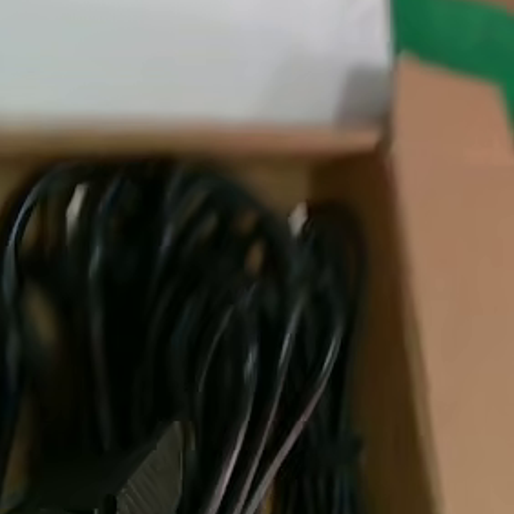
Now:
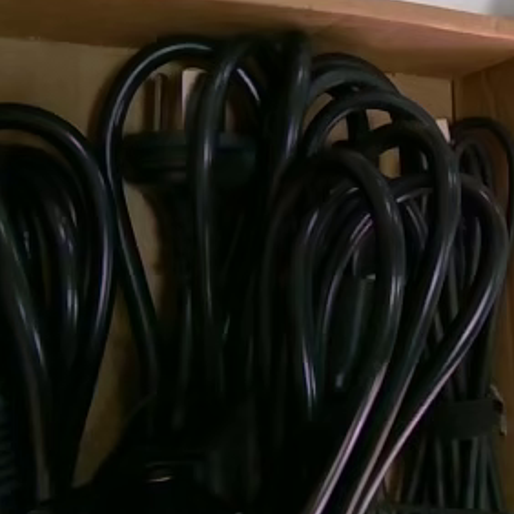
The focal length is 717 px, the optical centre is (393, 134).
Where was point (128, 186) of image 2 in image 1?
[26, 292]
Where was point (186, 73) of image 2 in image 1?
[74, 194]
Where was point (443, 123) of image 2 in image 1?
[299, 209]
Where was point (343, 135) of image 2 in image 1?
[210, 233]
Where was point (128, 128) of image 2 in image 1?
[24, 243]
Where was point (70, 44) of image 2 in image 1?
out of view
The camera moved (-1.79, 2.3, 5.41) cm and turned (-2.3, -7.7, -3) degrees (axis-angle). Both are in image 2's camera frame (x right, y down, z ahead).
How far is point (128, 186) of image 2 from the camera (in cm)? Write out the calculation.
In image 1: (26, 292)
Lens distortion: small
Without the rotation = (26, 292) rotated by (2.3, 7.7, 3) degrees = (136, 238)
Shift in y = 238 - 186 = 52 px
Pixels from centre = 238 - 134 = 104 px
Depth = (focal length · move down - pixels from centre · move ahead) / shift = (717 · 2.3 - 104 · 5.41) / 52 = (1649.1 - 562.64) / 52 = 1086.46 / 52 = 20.9 cm
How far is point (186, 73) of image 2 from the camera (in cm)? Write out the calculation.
In image 1: (74, 194)
Lens distortion: small
Without the rotation = (74, 194) rotated by (2.3, 7.7, 3) degrees = (182, 149)
Shift in y = 149 - 73 = 76 px
Pixels from centre = 149 - 134 = 15 px
Depth = (focal length · move down - pixels from centre · move ahead) / shift = (717 · 2.3 - 15 · 5.41) / 76 = (1649.1 - 81.15) / 76 = 1567.95 / 76 = 20.6 cm
